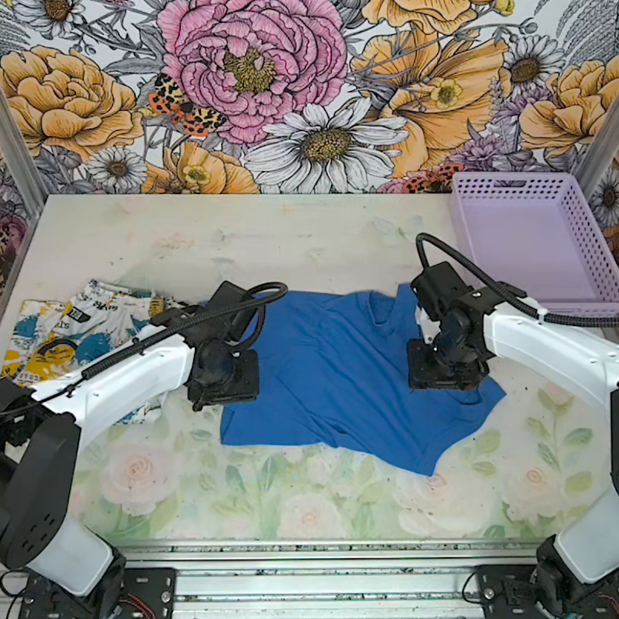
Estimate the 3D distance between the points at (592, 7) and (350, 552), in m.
0.959
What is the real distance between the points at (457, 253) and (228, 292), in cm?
29.0
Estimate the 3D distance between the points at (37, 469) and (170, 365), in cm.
17.6
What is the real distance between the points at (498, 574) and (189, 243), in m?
0.771
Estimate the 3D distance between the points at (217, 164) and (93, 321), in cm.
42.1
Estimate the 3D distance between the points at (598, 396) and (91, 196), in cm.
106.7
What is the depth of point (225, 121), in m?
1.130
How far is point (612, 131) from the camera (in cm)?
112.2
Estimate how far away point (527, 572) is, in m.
0.770
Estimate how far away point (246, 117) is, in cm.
112.0
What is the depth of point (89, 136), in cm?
115.3
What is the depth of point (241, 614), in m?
0.748
